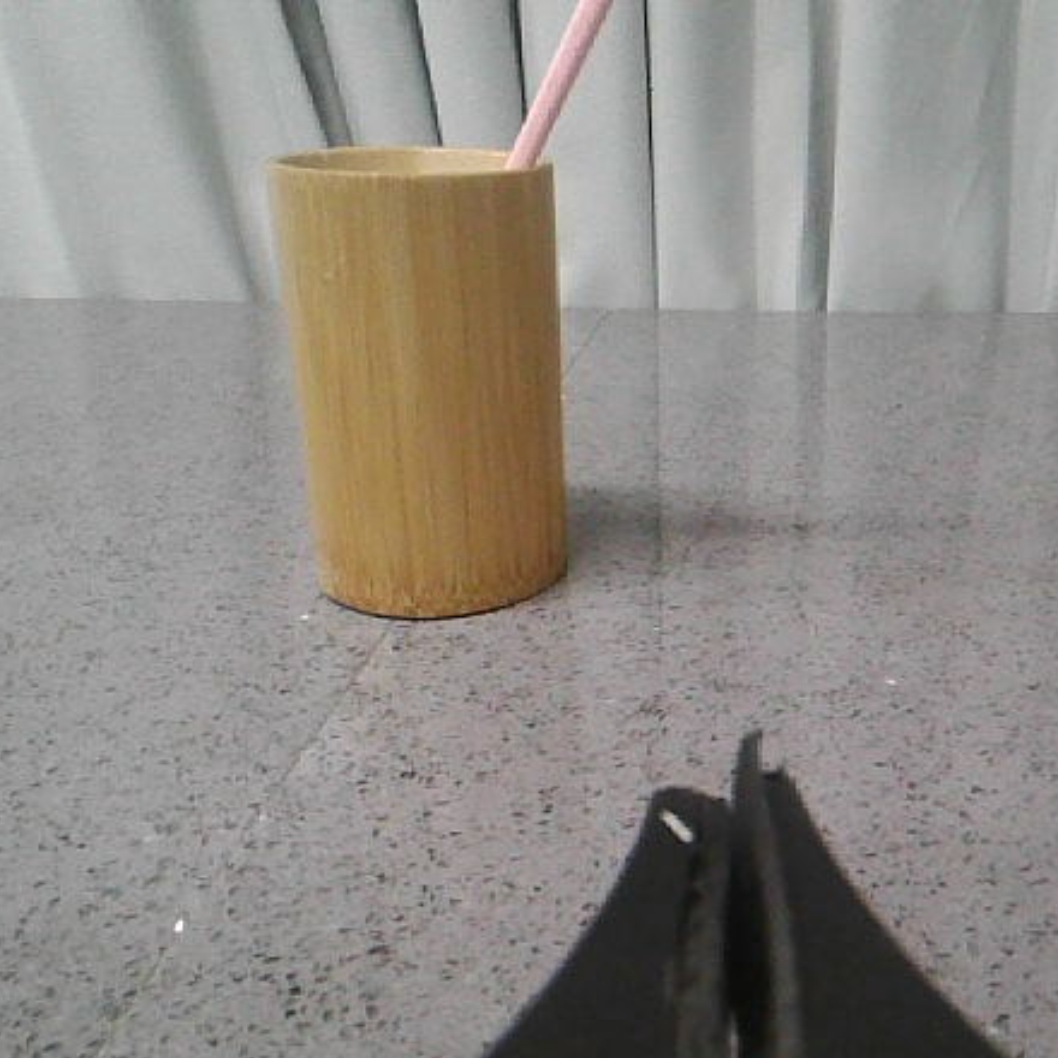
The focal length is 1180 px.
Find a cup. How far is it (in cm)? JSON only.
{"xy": [414, 251], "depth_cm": 31.8}
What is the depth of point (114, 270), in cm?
78.1
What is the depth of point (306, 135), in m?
0.72
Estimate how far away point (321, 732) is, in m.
0.30
